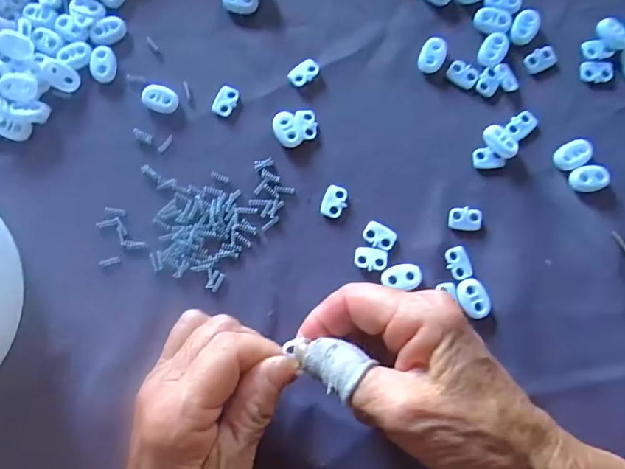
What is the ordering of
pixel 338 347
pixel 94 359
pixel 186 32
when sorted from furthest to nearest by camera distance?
pixel 186 32, pixel 94 359, pixel 338 347

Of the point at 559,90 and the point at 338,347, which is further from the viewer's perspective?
the point at 559,90

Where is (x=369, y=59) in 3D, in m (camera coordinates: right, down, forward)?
(0.036, -0.110, 0.294)

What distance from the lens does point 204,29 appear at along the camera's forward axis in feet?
0.987

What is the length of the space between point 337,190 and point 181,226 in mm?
95

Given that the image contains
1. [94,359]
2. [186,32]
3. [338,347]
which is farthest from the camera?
[186,32]

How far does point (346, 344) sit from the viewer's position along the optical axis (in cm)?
21.6

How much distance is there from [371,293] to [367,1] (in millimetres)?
197

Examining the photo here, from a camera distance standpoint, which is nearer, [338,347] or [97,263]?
[338,347]

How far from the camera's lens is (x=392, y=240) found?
0.276m

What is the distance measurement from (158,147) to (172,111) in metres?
0.024

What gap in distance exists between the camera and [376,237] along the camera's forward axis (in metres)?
0.277

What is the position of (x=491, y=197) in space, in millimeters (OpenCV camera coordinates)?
(107, -22, 282)

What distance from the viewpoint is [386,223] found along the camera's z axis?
0.279 m

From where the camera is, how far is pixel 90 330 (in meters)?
0.269

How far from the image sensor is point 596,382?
0.869ft

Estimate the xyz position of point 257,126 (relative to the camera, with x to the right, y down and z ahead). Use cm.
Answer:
(-3.4, -6.7, 28.9)

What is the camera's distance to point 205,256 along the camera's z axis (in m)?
0.274

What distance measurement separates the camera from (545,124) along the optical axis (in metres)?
0.288

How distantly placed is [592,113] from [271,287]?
0.221 meters

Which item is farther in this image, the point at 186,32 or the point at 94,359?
the point at 186,32

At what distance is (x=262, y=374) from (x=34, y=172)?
192 mm

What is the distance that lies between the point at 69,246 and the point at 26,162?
0.201 ft
